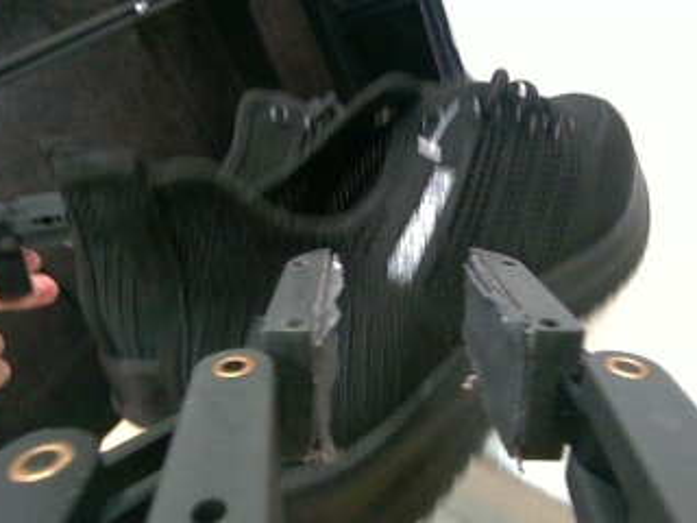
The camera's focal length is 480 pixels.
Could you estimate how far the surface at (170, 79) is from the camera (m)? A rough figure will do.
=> It's 1.24 m away.
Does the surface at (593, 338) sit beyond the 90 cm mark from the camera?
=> No
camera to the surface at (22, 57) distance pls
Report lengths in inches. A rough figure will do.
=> Roughly 39 in from the viewpoint.
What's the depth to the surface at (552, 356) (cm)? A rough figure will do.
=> Looks like 8 cm.
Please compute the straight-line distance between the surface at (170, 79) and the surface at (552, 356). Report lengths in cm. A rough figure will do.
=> It comes to 136 cm.
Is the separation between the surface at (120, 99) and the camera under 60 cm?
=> No
